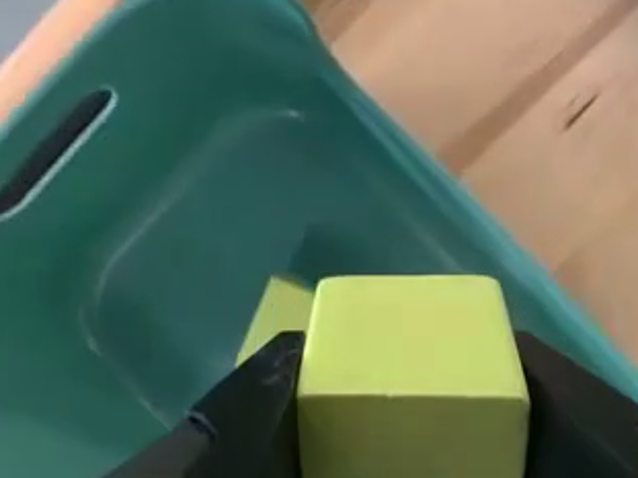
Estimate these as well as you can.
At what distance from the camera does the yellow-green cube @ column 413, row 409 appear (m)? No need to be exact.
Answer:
Roughly 0.08 m from the viewpoint.
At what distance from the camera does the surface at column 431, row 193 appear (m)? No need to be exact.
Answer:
Roughly 0.20 m from the viewpoint.
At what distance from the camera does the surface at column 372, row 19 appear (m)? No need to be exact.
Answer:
Roughly 0.22 m from the viewpoint.
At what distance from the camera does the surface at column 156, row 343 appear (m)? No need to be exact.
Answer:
Roughly 0.23 m from the viewpoint.
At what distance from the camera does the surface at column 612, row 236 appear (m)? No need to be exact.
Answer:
Roughly 0.21 m from the viewpoint.
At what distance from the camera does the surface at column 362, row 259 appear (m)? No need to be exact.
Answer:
Roughly 0.22 m from the viewpoint.
